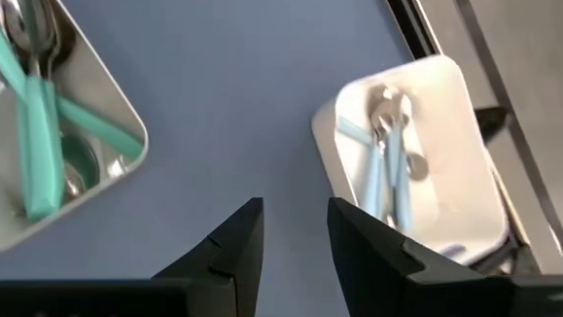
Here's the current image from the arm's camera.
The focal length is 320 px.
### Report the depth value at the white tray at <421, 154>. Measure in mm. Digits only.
381

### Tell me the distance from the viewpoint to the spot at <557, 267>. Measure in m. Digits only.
1.531

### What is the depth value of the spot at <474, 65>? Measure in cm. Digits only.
145.0

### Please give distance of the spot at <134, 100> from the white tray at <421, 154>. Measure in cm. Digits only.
32.3

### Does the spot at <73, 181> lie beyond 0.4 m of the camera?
no

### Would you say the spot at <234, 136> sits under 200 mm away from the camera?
no

